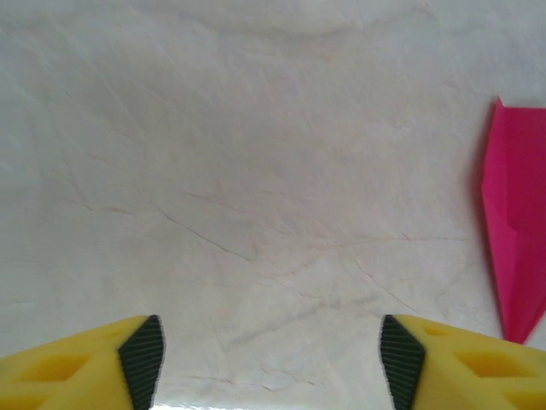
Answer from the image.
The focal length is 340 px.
Between the plane @ (516, 231) and the spot at pixel (83, 371), the distance is 0.30 meters.
Relative to the camera, the plane @ (516, 231) sits at a depth of 0.26 meters.
A string stretched from the spot at pixel (293, 219) to the spot at pixel (128, 94) would measure 0.12 meters.
The spot at pixel (83, 371) is at a depth of 0.06 meters.
The distance from the camera to the spot at pixel (542, 121) is 0.27 meters.
The 3D distance between the spot at pixel (542, 121) and the spot at pixel (307, 191) comes to 0.21 meters.
Between the spot at pixel (307, 191) and the spot at pixel (107, 173), the one closer to the camera is the spot at pixel (107, 173).
Of the pair the spot at pixel (183, 346) and the spot at pixel (293, 219), the one farther out is the spot at pixel (293, 219).
